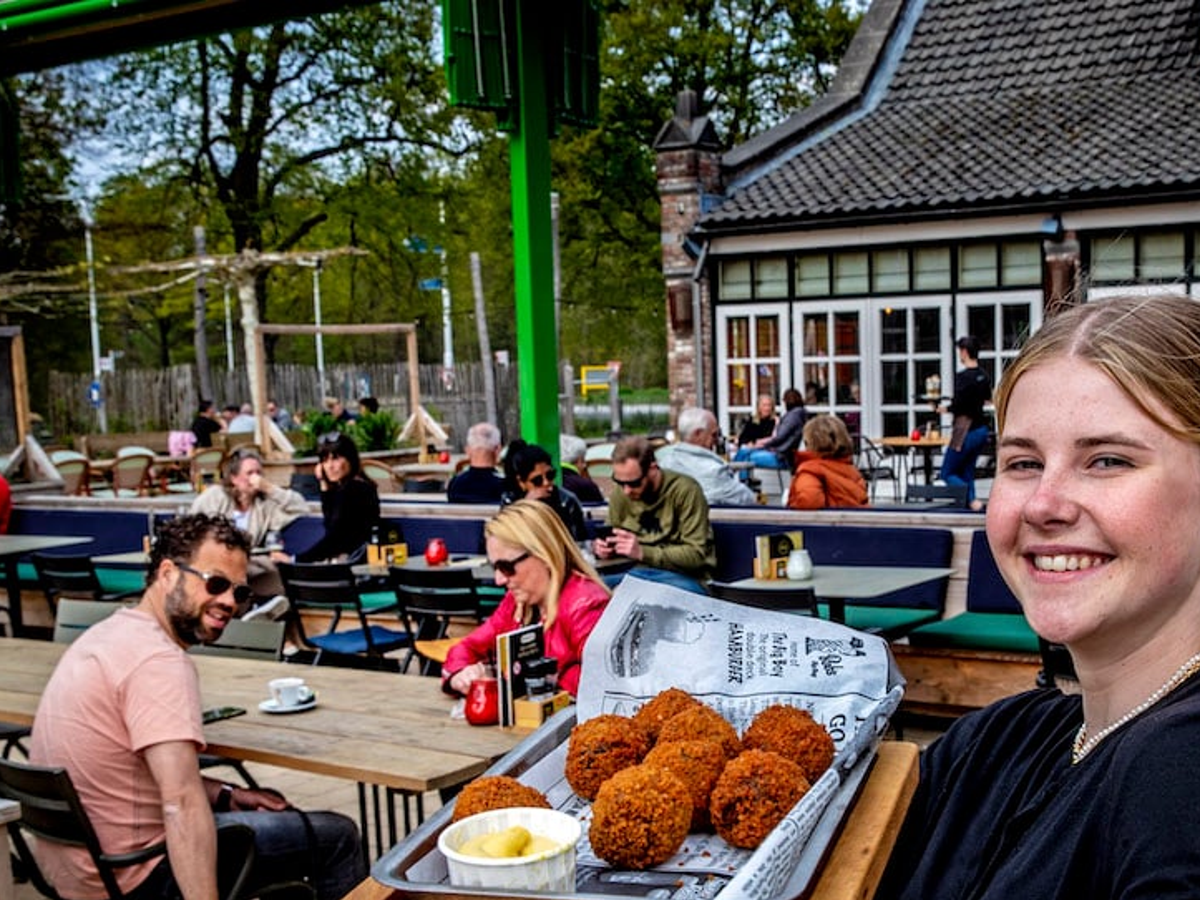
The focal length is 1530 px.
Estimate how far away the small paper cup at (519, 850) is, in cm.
121.0
